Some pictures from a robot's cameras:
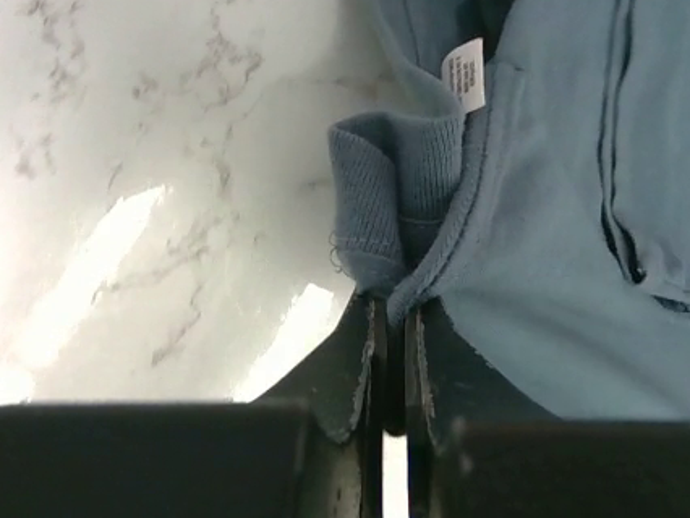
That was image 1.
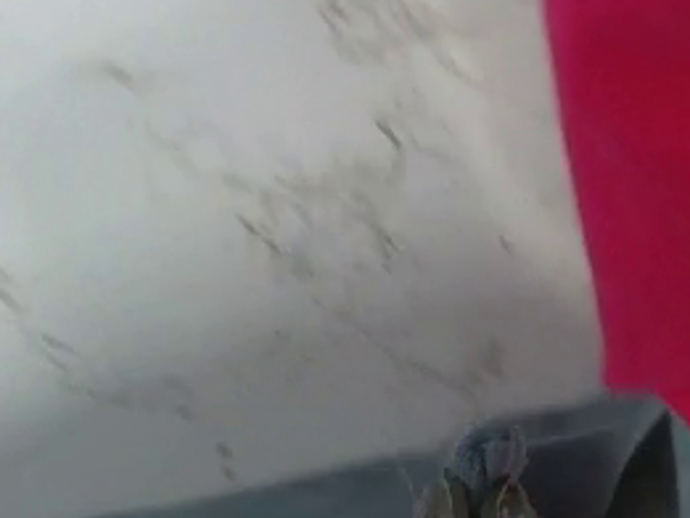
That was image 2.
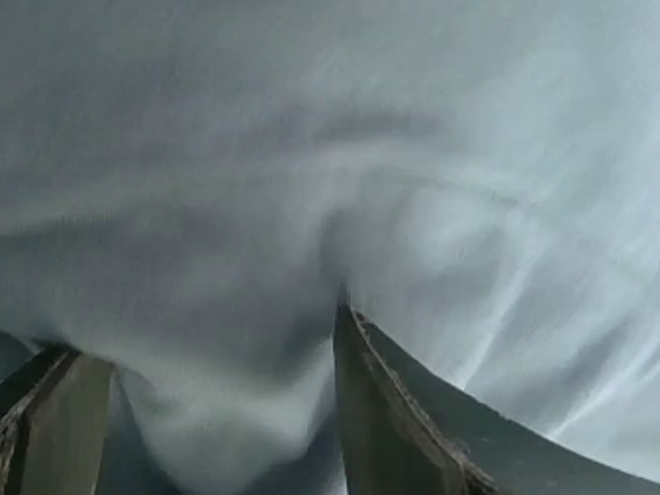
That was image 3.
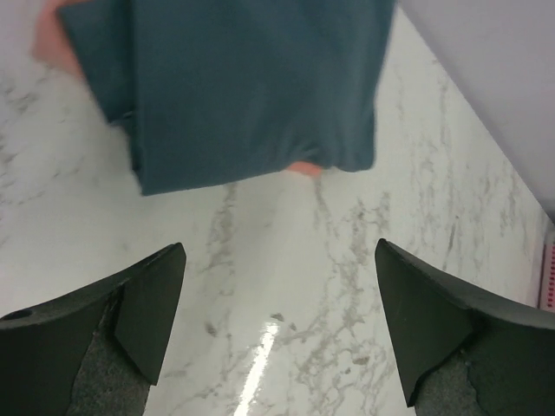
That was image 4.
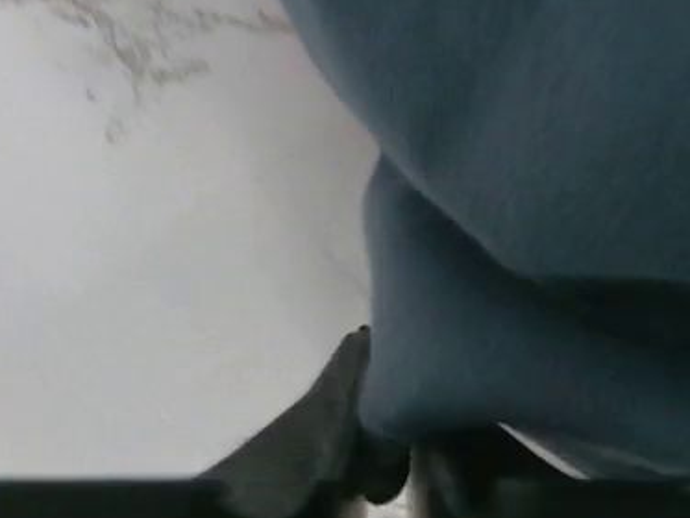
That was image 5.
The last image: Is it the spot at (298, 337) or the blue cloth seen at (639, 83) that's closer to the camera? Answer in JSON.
{"answer": "blue cloth seen at (639, 83)"}

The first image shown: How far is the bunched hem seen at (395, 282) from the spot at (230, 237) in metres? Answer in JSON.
{"answer_m": 0.078}

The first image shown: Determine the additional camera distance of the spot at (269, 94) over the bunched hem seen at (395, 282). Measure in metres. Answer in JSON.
{"answer_m": 0.049}

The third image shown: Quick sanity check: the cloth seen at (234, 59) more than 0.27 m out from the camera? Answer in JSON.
{"answer": false}

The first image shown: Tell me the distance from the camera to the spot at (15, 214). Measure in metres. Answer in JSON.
{"answer_m": 0.167}

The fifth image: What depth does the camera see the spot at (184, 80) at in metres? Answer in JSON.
{"answer_m": 0.194}

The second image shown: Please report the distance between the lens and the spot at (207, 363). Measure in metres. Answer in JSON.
{"answer_m": 0.234}

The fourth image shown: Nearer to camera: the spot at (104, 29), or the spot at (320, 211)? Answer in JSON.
{"answer": "spot at (104, 29)"}

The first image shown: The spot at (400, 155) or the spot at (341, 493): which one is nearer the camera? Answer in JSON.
{"answer": "spot at (341, 493)"}

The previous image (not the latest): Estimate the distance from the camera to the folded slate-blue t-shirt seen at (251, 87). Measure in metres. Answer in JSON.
{"answer_m": 0.223}

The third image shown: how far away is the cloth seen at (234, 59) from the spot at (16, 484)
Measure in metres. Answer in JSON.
{"answer_m": 0.070}

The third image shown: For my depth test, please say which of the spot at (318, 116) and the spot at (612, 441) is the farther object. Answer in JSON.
{"answer": "spot at (612, 441)"}

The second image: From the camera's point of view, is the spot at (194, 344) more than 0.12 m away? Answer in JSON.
{"answer": true}

